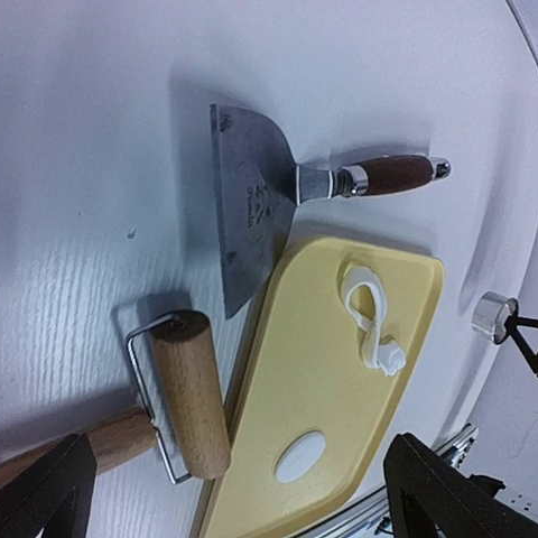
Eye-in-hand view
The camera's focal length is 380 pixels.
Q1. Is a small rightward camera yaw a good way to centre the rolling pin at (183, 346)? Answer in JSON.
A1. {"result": "no"}

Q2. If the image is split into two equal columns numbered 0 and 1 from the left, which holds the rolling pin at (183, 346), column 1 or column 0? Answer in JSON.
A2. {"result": "column 0"}

